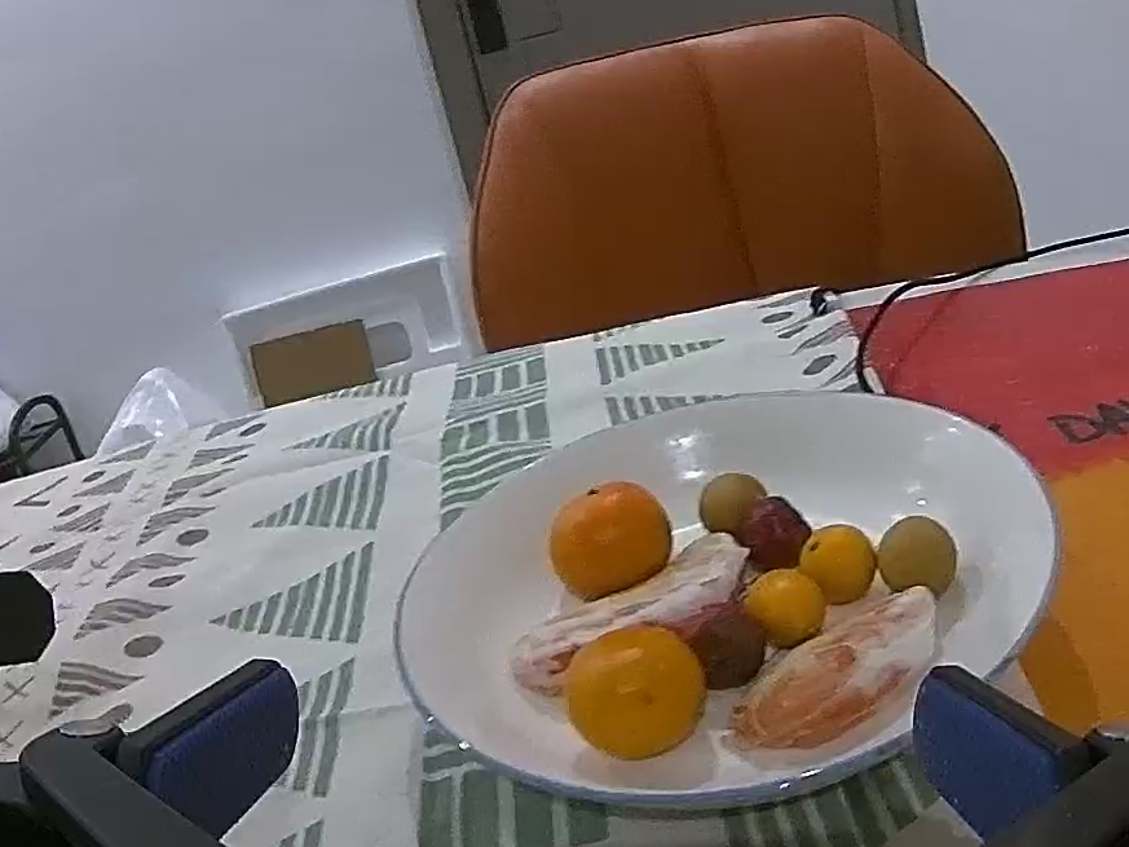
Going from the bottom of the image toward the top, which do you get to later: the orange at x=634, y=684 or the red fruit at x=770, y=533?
the red fruit
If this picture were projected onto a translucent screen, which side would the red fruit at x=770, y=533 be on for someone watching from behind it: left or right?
left
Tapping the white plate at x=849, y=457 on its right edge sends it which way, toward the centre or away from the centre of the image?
toward the centre
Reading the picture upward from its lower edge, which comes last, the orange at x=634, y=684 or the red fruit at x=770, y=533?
the red fruit
